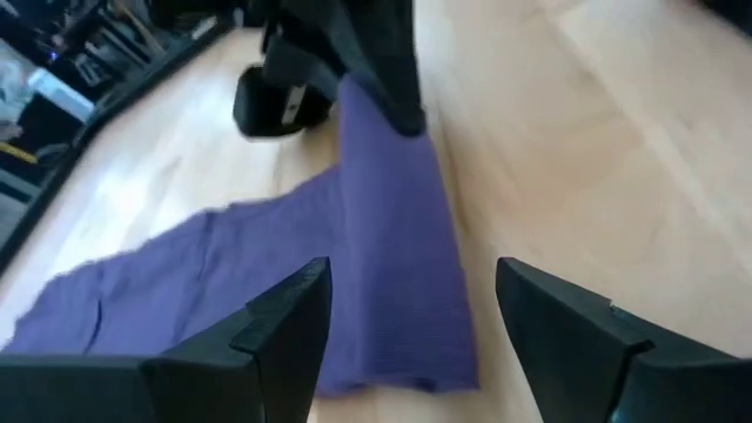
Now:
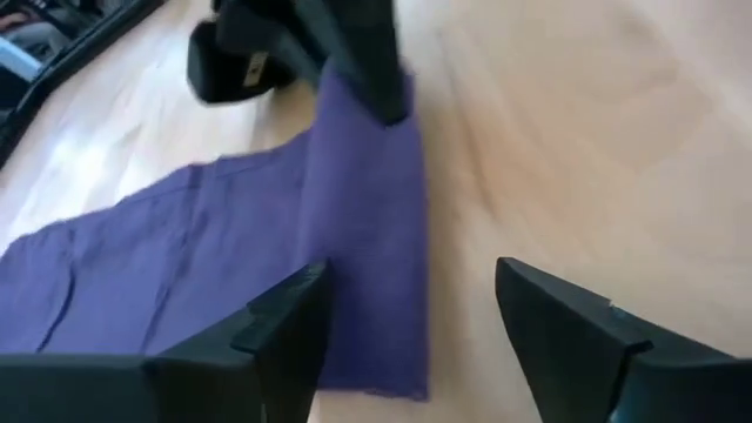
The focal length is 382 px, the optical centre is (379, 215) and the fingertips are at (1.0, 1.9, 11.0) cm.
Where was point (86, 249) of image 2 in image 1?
[113, 286]
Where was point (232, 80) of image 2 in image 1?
[272, 114]
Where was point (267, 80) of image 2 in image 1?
[301, 118]
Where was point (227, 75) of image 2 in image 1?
[268, 109]
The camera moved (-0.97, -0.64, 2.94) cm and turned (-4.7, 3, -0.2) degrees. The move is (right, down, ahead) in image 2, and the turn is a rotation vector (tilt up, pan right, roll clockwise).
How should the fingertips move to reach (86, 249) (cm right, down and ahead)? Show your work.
Match in image 1: (113, 286)
Lens distortion: small
Corrected for the turn = (113, 286) rotated by (4.7, -3, 0.2) degrees = (85, 255)
Disparity in y = 255 − 249 = 6 px, too small to triangulate
Depth ≈ 25.9 cm
Right of the camera ≈ -20.1 cm
Down from the camera ≈ 2.4 cm
From the fingertips = (right, down, depth) − fingertips = (-20.1, 2.4, 25.9) − (1.0, 1.9, 11.0) = (-21.1, 0.5, 14.9) cm
If I closed now, would that point be between the fingertips? no
